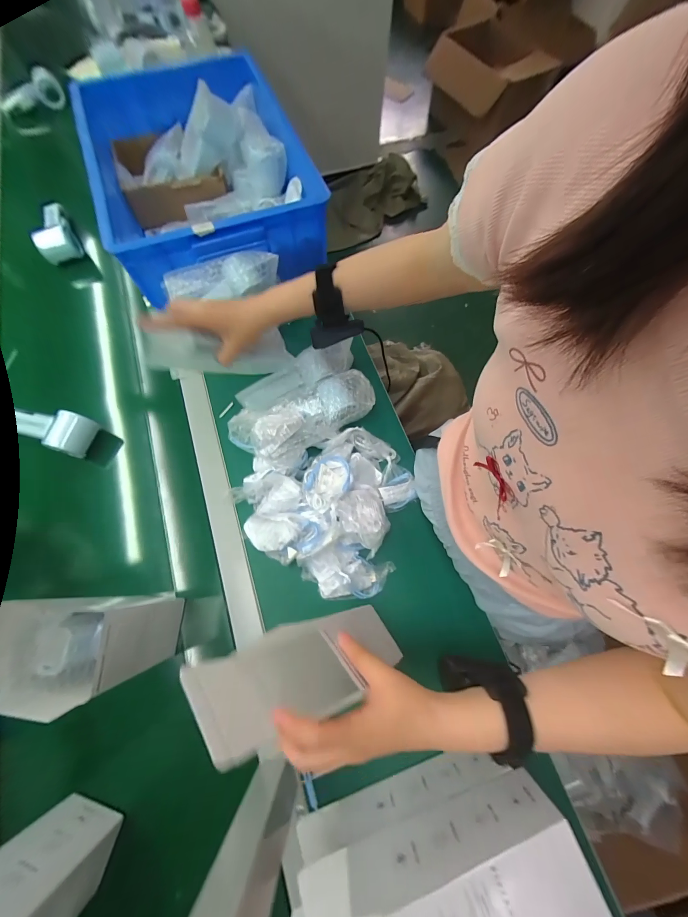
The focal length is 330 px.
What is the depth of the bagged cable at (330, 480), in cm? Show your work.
Endpoints: (323, 455), (323, 511)
Physical size ≈ 8.0 cm
Size in the image = 511 − 455 = 56 px
Depth = focal length × physical size ÷ size in the image = 330 × 8.0 ÷ 56 = 47.1 cm
